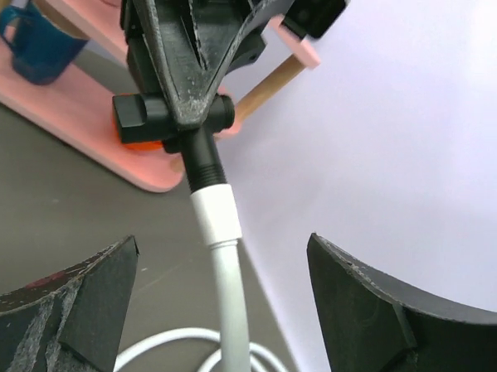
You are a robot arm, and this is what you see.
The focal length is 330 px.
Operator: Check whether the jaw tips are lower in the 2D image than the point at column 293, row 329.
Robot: No.
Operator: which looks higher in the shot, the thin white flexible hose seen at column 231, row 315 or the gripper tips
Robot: In the shot, the gripper tips appear higher than the thin white flexible hose seen at column 231, row 315.
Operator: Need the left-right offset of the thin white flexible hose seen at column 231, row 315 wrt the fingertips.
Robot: 0.3 cm right to line up with the thin white flexible hose seen at column 231, row 315.
